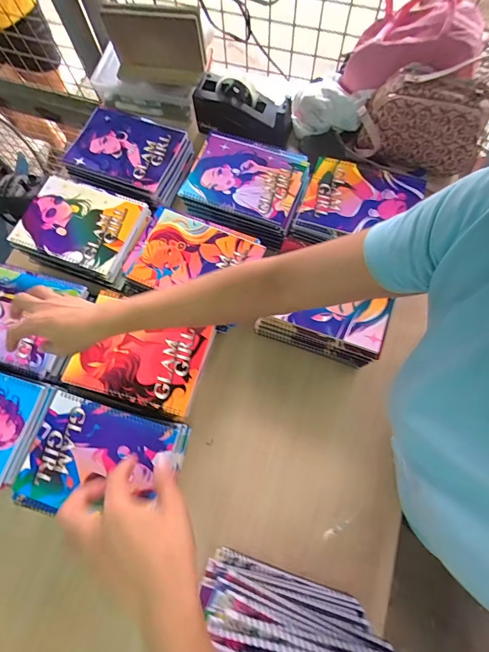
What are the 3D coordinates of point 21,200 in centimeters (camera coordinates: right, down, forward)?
(-57.3, -32.2, 88.2)

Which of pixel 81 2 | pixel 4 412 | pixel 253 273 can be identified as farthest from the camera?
pixel 81 2

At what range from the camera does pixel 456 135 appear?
66.3 centimetres

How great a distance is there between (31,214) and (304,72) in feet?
2.53

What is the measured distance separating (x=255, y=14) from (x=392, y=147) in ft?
1.43

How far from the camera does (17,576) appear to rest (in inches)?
23.02

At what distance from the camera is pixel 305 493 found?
56.2cm

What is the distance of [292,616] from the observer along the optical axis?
379mm

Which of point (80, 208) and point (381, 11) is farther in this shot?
point (381, 11)

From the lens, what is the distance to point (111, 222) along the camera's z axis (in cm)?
62.1

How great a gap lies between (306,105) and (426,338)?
28.09 inches

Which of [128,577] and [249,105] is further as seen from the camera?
[249,105]

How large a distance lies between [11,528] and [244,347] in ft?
1.75

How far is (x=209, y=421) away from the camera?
588 mm

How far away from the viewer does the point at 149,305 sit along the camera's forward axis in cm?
39.8

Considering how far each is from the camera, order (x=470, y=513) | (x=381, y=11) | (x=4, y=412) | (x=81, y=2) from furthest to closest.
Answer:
(x=81, y=2)
(x=381, y=11)
(x=4, y=412)
(x=470, y=513)

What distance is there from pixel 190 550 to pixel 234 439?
12.77 inches

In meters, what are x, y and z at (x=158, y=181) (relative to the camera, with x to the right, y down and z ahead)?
(-0.163, -0.273, 0.651)

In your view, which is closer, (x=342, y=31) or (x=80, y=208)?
(x=80, y=208)

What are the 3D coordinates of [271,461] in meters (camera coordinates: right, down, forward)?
(0.045, 0.229, 0.578)

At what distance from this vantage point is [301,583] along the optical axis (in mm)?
475

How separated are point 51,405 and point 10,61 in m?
1.22

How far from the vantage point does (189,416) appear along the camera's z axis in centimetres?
58.4
